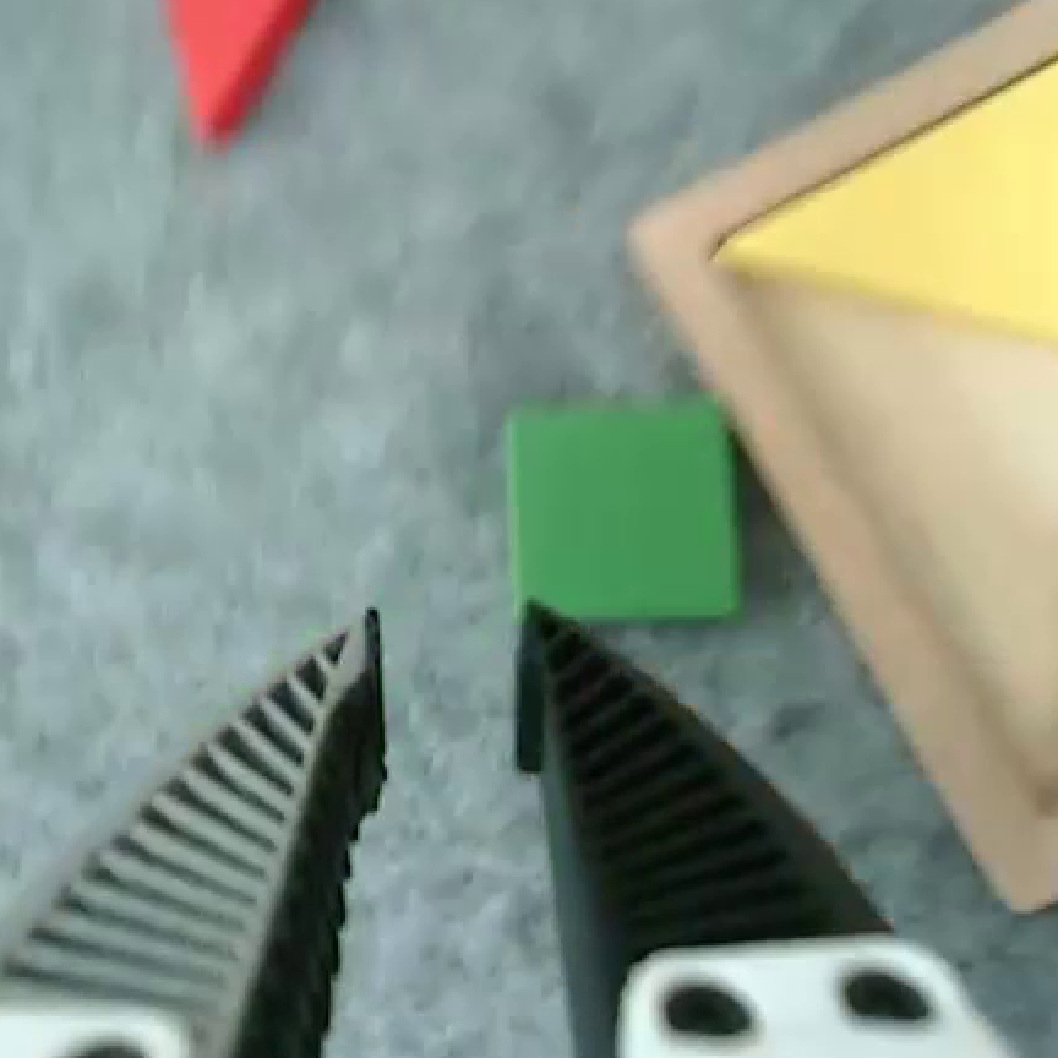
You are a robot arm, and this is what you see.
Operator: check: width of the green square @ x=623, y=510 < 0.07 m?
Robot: yep
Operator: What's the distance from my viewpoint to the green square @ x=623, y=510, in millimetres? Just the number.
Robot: 169
